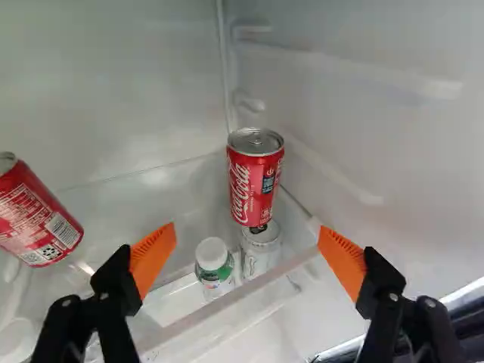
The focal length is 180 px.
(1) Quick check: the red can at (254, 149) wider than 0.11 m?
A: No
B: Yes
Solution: A: No
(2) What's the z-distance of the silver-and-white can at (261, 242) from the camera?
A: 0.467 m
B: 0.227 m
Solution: B: 0.227 m
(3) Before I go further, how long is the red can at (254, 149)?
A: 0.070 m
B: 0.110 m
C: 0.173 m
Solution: B: 0.110 m
